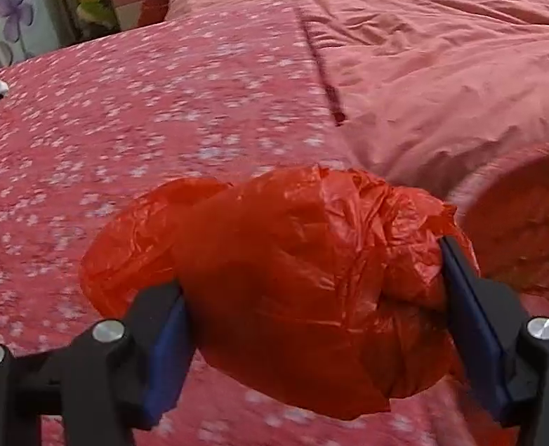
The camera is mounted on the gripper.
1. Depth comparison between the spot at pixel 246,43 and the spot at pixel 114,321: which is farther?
That would be the spot at pixel 246,43.
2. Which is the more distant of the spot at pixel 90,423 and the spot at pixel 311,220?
The farther one is the spot at pixel 311,220.
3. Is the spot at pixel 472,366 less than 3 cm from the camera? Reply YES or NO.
NO.
